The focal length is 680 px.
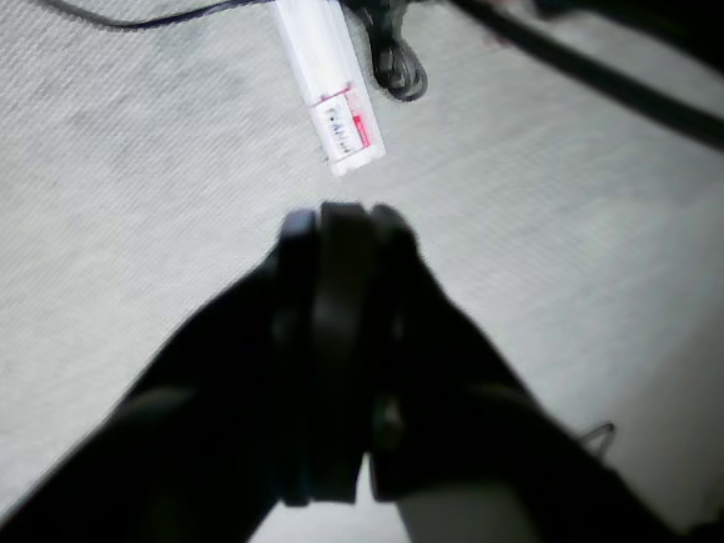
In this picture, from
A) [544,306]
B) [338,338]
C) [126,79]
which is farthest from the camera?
[544,306]

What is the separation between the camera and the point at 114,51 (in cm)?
53.8

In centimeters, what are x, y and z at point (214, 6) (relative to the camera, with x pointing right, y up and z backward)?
(-12.0, 21.3, -54.3)

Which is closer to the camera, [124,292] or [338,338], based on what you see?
[338,338]

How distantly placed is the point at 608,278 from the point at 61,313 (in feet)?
2.053

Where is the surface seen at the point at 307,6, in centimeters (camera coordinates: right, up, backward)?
(-4.6, 21.9, -56.1)

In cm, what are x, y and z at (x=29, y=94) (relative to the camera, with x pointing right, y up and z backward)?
(-26.8, 14.3, -53.4)

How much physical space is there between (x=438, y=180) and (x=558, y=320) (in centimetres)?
27.6

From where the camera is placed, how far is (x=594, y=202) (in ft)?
2.540

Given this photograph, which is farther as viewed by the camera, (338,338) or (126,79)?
(126,79)

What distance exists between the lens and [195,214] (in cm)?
63.9

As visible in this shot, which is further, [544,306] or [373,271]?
[544,306]

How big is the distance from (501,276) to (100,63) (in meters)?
0.481

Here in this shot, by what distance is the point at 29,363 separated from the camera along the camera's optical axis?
2.185 feet

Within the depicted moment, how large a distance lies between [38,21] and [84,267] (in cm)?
22.5

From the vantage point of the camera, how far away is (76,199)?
59.4 cm

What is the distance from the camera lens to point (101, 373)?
699 mm

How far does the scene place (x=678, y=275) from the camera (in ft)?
2.867

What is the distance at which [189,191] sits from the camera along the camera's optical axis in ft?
2.048

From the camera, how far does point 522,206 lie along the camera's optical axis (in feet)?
2.455

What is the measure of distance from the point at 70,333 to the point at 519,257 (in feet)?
1.612

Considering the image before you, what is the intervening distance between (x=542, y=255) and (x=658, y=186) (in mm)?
153

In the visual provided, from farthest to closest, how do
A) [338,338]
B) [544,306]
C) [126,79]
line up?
1. [544,306]
2. [126,79]
3. [338,338]
